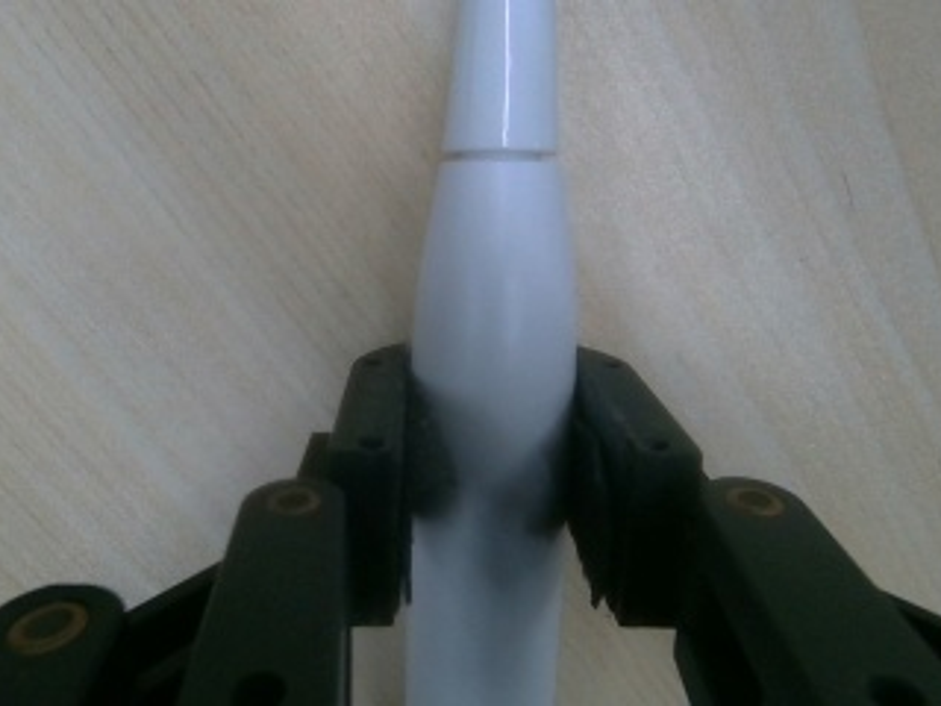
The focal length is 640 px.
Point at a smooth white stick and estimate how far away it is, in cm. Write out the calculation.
Position in the image: (498, 307)
Edge pixels: (412, 352), (574, 353)
Size in the image = √((574 - 412)² + (353 - 352)²) = 162 px
Physical size ≈ 2.2 cm
Distance = focal length · physical size / size in the image = 640 · 2.2 / 162 = 8.7 cm
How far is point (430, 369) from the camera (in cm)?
8.7
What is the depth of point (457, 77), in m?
0.081
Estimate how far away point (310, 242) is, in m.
0.107
